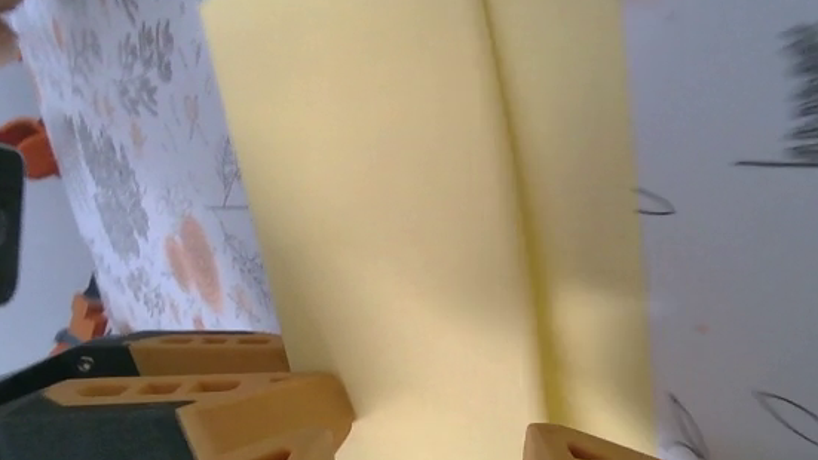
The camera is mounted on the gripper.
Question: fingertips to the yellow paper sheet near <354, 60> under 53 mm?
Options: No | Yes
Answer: No

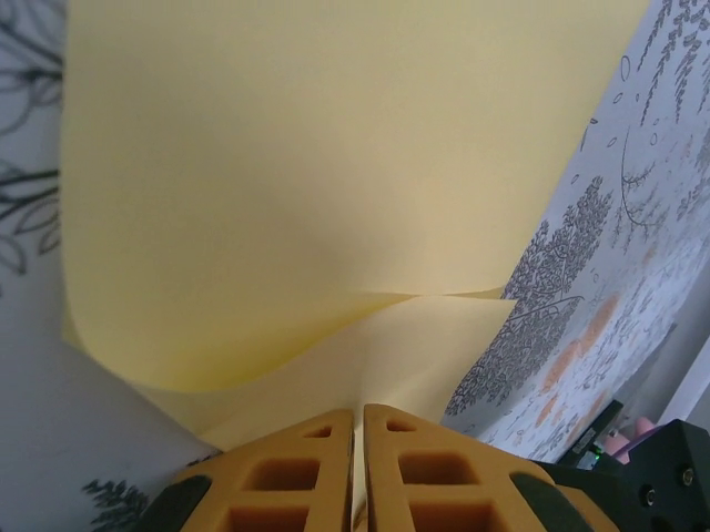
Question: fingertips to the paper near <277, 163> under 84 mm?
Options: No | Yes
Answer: Yes

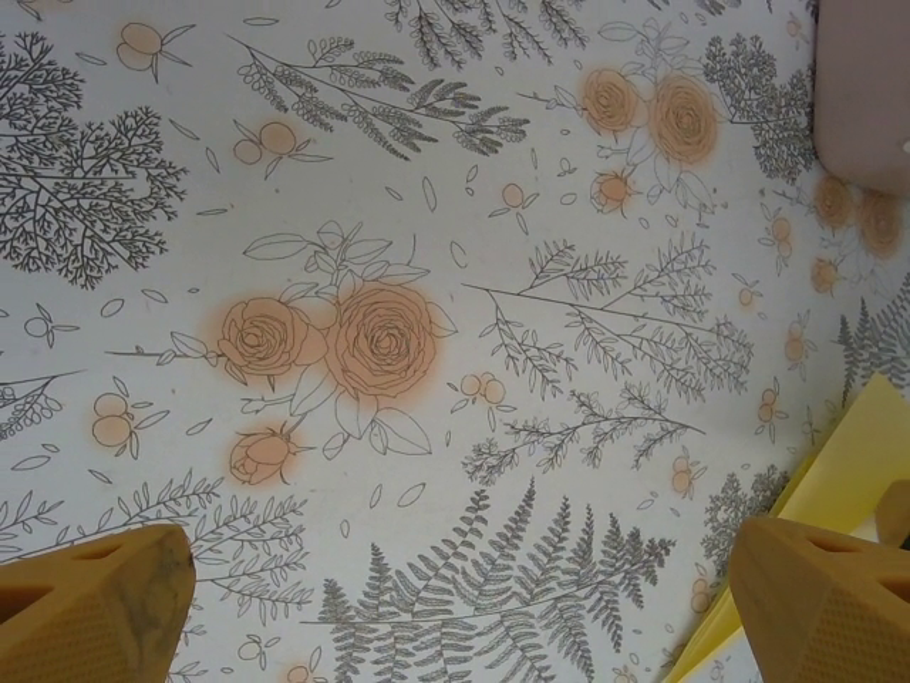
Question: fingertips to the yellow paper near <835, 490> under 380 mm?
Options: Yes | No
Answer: Yes

